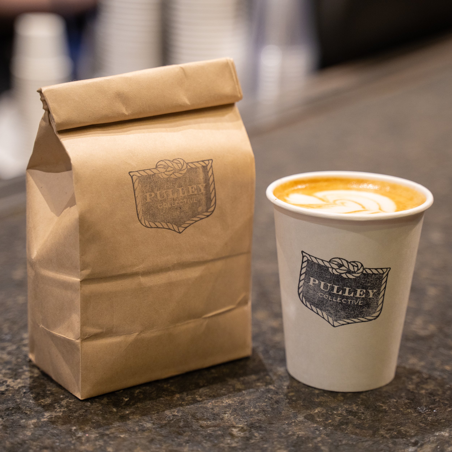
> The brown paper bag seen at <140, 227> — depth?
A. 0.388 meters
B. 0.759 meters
A.
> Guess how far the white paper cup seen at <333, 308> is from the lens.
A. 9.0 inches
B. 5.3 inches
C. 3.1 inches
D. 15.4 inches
D.
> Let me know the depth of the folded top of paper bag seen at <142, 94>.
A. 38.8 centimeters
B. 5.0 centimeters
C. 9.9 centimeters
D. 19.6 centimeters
A.
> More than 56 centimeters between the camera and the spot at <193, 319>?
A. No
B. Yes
A.
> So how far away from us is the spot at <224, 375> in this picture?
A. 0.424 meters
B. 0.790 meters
A.
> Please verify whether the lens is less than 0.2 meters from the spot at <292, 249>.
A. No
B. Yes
A.
